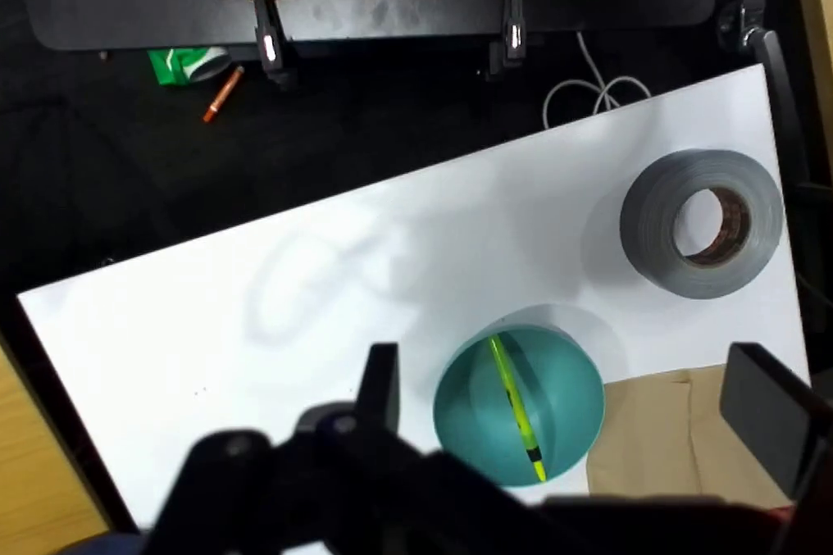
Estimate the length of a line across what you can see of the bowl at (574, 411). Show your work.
Real size ≈ 16.9 cm
Opposite edges: (454, 359), (590, 447)
Size in the image = √((590 − 454)² + (447 − 359)²) = 162 px
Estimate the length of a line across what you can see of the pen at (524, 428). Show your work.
Real size ≈ 16.1 cm
Opposite edges: (492, 336), (543, 481)
Size in the image = √((543 − 492)² + (481 − 336)²) = 154 px
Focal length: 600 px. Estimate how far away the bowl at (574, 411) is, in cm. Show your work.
Depth = focal length × real size / size in the image = 600 × 16.9 / 162 = 62.6 cm
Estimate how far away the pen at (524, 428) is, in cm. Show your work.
Depth = focal length × real size / size in the image = 600 × 16.1 / 154 = 62.7 cm
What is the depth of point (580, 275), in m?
0.629
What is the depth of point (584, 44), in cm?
124.9
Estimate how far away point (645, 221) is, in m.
0.563
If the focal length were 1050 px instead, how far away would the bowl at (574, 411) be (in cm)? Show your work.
Depth = focal length × real size / size in the image = 1050 × 16.9 / 162 = 109.5 cm
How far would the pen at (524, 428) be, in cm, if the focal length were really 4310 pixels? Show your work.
Depth = focal length × real size / size in the image = 4310 × 16.1 / 154 = 450.6 cm
